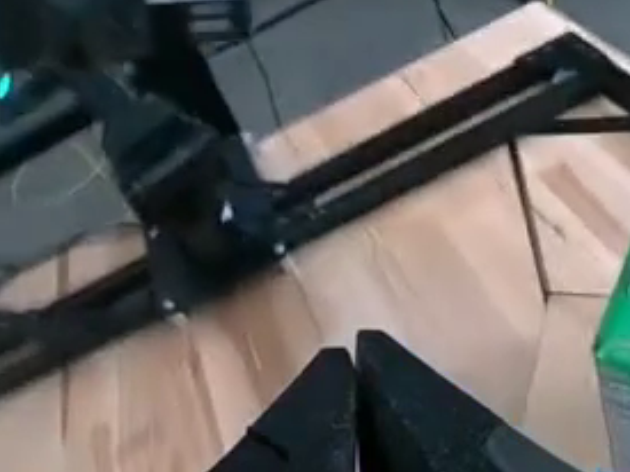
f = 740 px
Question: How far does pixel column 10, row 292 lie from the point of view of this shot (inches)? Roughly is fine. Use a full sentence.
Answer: In this image, the depth of pixel column 10, row 292 is roughly 30 in.

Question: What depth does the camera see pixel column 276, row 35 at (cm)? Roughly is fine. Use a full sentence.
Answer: The z-distance from the camera to pixel column 276, row 35 is 294 cm.

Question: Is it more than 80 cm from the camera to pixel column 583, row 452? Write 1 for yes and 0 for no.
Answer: 0

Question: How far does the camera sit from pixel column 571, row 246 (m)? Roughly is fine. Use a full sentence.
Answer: The depth of pixel column 571, row 246 is 0.55 m.

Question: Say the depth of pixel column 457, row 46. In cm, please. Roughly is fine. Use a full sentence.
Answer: Measured from the camera, pixel column 457, row 46 is 79 cm away.

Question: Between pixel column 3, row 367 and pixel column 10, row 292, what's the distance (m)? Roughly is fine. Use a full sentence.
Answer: The segment joining pixel column 3, row 367 and pixel column 10, row 292 has a length of 0.13 m.

